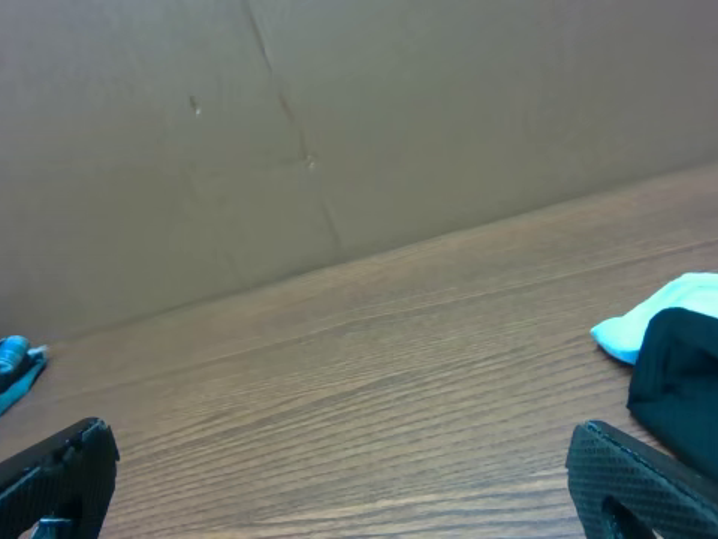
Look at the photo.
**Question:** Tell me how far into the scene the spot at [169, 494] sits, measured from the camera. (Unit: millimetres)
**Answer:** 366 millimetres from the camera.

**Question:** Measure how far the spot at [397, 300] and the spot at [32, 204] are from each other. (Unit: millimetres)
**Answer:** Approximately 498 millimetres.

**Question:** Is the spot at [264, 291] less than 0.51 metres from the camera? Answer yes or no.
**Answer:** no

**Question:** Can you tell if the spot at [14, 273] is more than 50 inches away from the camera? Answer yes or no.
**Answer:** no

